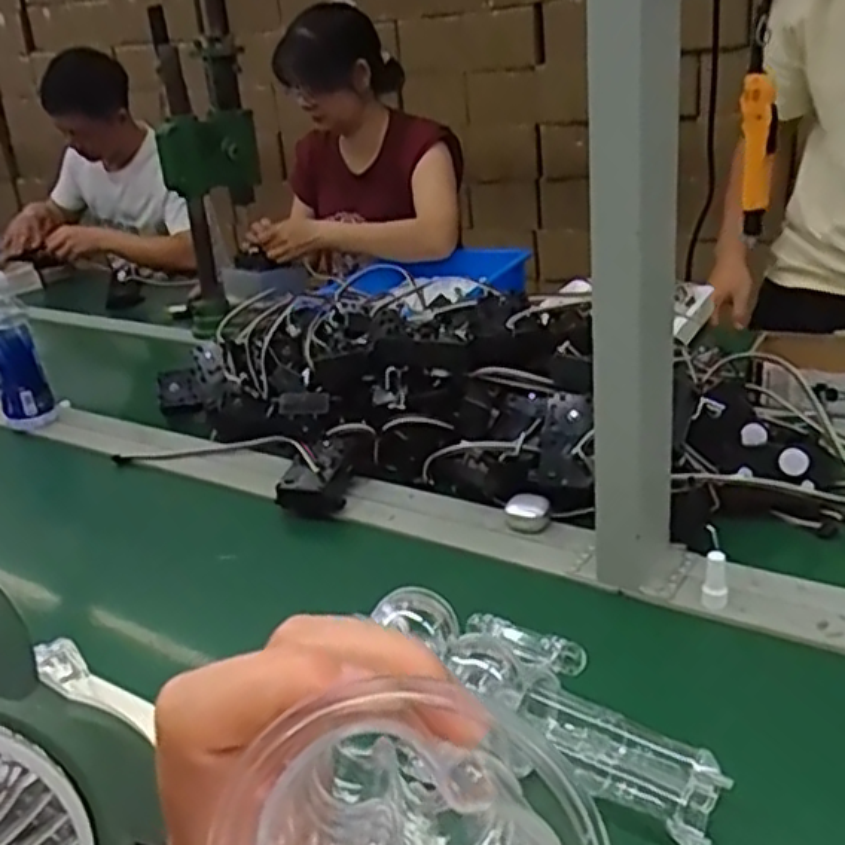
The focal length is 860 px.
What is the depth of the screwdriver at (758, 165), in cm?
109.7
